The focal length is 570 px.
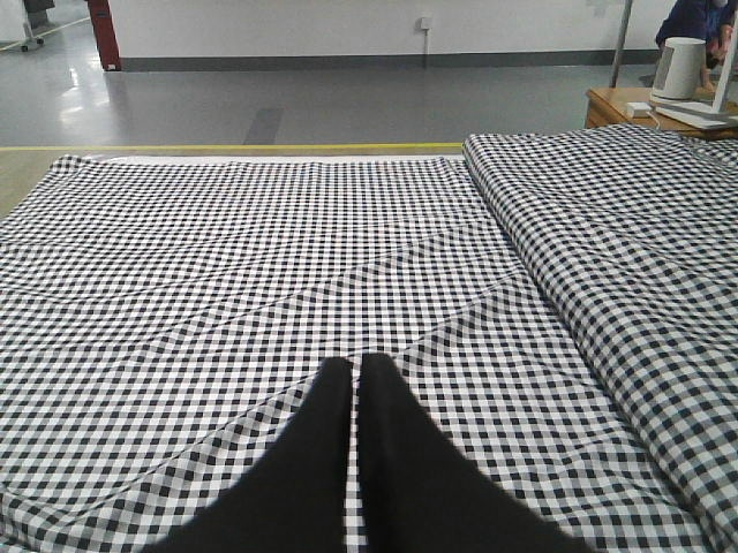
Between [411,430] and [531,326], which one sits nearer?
[411,430]

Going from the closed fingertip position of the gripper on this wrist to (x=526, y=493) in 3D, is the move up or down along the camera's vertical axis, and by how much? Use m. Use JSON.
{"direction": "down", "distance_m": 0.221}

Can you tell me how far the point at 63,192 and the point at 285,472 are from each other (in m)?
1.416

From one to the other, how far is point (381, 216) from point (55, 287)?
2.018 ft

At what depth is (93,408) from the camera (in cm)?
71.7

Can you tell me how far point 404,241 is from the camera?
3.561 feet

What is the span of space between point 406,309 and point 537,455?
0.309 meters

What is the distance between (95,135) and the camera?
3.515 m

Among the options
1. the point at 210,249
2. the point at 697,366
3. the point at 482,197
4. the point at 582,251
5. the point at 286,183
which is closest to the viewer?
the point at 697,366

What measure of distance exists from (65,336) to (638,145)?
1.180 m

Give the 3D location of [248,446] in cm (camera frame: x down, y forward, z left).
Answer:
(22.2, 65.8, 12.4)

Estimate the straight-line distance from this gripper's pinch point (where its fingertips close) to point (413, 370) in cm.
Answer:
66.6

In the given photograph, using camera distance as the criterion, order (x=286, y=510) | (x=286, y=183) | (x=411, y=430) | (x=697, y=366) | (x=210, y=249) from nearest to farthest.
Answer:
1. (x=286, y=510)
2. (x=411, y=430)
3. (x=697, y=366)
4. (x=210, y=249)
5. (x=286, y=183)

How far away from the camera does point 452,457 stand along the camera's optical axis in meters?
0.079

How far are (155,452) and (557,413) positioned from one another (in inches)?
18.82

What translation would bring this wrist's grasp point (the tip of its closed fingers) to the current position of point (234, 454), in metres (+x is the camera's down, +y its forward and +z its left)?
(0.197, 0.527, 0.138)

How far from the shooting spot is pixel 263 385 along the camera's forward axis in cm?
74.7

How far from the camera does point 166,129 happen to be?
3551 mm

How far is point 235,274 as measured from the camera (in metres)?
0.992

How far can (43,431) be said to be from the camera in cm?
68.8

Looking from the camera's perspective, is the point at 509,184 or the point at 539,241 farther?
the point at 509,184

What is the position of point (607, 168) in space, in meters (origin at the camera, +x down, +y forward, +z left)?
(-0.174, 1.165, -0.509)

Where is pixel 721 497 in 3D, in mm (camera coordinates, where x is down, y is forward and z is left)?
(223, 524, -334)

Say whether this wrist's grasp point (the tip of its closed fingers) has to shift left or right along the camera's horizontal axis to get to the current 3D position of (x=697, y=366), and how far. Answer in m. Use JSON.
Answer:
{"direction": "right", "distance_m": 0.378}

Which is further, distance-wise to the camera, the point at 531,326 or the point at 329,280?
the point at 329,280

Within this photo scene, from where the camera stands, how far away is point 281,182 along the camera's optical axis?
1356mm

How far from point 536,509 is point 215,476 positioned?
339mm
